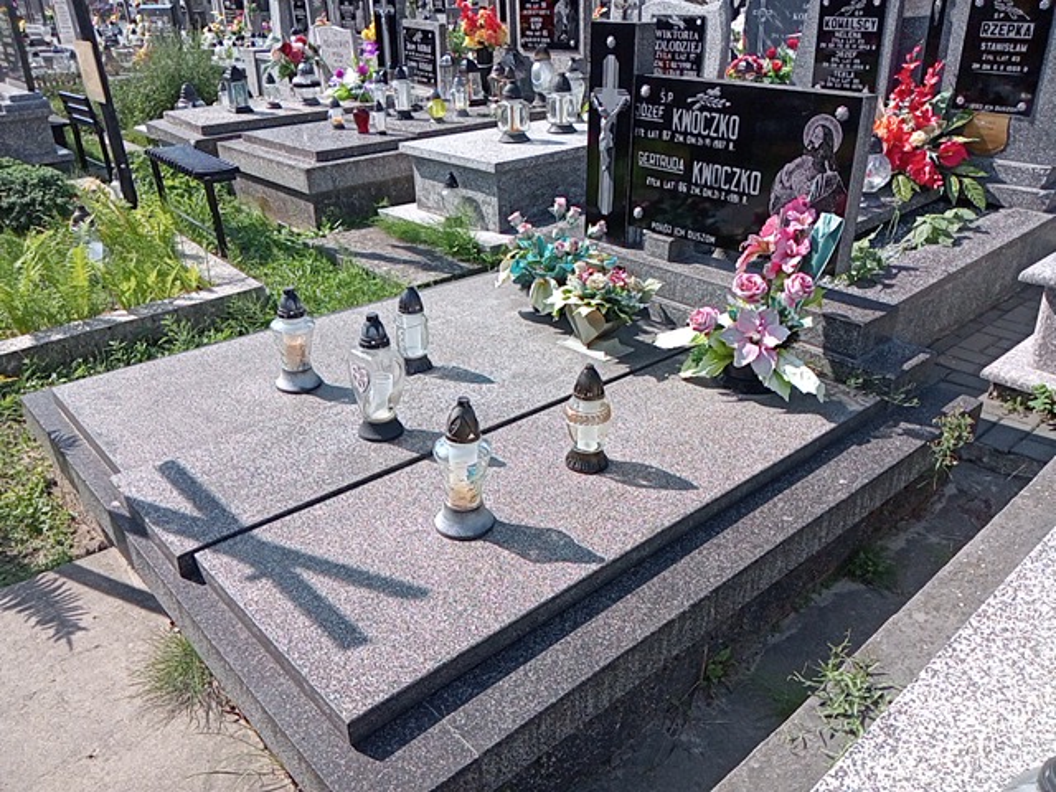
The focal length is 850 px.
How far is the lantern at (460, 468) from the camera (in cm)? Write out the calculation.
Opposite edges: (462, 396), (464, 541)
True size ~ 30.5 cm
Size in pixels = sqrt((464 - 462)**2 + (541 - 396)**2) = 145 px
Distance = focal length * true size / size in pixels = 850 * 30.5 / 145 = 178.8 cm
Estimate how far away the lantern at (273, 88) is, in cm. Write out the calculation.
Opposite edges: (268, 72), (274, 109)
True size ~ 27.0 cm
Size in pixels = sqrt((274 - 268)**2 + (109 - 72)**2) = 37 px
Distance = focal length * true size / size in pixels = 850 * 27.0 / 37 = 620.3 cm
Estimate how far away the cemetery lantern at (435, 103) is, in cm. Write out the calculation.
Opposite edges: (438, 91), (434, 122)
True size ~ 20.7 cm
Size in pixels = sqrt((438 - 434)**2 + (122 - 91)**2) = 31 px
Distance = focal length * true size / size in pixels = 850 * 20.7 / 31 = 567.6 cm
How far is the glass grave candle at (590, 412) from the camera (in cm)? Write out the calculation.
Opposite edges: (587, 363), (587, 474)
True size ~ 28.0 cm
Size in pixels = 474 - 363 = 111 px
Distance = focal length * true size / size in pixels = 850 * 28.0 / 111 = 214.4 cm
